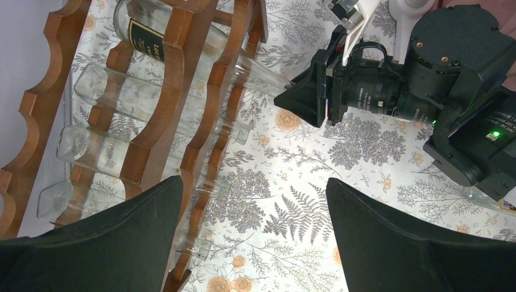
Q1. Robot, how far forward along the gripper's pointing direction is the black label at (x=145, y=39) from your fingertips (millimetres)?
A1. Approximately 244 mm.

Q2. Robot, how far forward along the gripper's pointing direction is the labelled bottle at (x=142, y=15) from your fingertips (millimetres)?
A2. Approximately 289 mm.

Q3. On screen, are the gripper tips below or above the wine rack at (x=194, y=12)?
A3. The gripper tips appear below the wine rack at (x=194, y=12) in the 2D image.

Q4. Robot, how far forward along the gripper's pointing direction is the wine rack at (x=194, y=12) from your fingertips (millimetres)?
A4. Approximately 105 mm.

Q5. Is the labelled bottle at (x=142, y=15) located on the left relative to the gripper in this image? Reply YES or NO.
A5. YES

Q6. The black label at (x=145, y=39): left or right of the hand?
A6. My answer: left.

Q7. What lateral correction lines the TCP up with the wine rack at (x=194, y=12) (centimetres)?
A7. 4.3 cm left or so.

